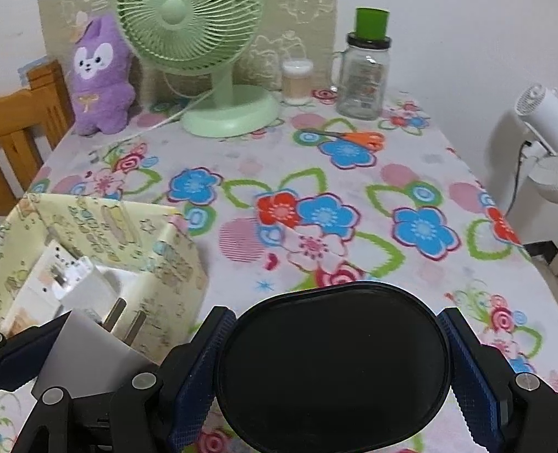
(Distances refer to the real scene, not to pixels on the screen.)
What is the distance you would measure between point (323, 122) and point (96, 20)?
0.473 meters

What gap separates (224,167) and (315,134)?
0.502 feet

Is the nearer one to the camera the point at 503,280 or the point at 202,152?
the point at 503,280

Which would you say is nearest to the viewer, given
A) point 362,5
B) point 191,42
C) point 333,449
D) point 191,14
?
point 333,449

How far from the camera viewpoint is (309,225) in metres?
0.365

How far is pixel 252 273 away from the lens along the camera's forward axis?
325 millimetres

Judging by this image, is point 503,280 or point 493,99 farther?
point 493,99

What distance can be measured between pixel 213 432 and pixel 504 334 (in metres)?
0.269

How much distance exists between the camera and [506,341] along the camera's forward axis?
24.8cm

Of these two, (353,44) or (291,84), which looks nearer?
(353,44)

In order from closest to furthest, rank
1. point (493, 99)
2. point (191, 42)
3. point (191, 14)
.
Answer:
point (191, 14) → point (191, 42) → point (493, 99)

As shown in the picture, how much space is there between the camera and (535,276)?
0.294 meters

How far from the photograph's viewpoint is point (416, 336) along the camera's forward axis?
0.314 ft

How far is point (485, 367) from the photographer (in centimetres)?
7.2

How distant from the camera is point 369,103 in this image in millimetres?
510

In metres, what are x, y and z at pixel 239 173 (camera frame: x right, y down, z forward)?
(-0.053, -0.069, 0.439)

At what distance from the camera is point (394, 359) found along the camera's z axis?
0.303ft

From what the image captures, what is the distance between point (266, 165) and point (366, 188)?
0.136 meters

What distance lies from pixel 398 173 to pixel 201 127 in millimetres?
308

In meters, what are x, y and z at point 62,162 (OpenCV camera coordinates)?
(-0.381, -0.107, 0.495)

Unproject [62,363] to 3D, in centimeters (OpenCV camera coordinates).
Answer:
(-8.8, 5.3, 10.6)

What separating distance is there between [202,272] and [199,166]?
20.1 centimetres

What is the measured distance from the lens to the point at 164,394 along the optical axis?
0.075 m
